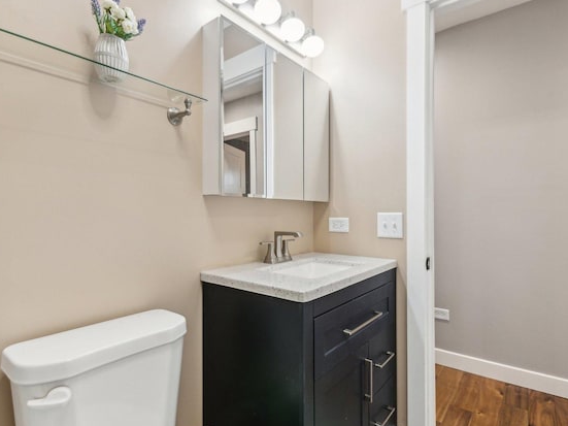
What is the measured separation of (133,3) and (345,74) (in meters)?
1.09

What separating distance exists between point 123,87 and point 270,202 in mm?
817

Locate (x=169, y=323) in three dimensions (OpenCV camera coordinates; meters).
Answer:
(-0.33, 0.32, 0.93)

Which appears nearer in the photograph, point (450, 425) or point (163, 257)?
point (163, 257)

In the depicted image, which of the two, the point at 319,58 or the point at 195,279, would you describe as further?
the point at 319,58

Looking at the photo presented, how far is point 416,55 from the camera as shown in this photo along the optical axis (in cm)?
150

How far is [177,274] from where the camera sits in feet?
3.87

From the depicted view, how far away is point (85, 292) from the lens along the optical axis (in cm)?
94

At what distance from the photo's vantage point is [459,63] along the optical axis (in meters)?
2.33

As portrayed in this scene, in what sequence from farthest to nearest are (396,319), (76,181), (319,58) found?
1. (319,58)
2. (396,319)
3. (76,181)

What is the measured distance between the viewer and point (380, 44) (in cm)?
163

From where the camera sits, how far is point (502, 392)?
2.04 m

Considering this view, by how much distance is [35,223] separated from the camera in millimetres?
847

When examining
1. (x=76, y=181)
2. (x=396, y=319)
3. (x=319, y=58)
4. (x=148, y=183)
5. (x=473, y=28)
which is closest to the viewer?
(x=76, y=181)

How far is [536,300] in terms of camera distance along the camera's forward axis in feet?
6.77

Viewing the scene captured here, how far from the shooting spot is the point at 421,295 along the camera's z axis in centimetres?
149

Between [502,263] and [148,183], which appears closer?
[148,183]

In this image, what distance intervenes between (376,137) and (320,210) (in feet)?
1.68

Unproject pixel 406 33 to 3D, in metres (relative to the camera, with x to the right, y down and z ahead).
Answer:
(0.59, -0.86, 1.54)

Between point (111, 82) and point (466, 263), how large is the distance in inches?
94.4

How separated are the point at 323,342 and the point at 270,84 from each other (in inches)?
43.7

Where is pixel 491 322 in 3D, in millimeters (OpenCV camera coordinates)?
(1427, 753, 2221)

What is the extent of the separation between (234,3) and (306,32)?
1.51ft
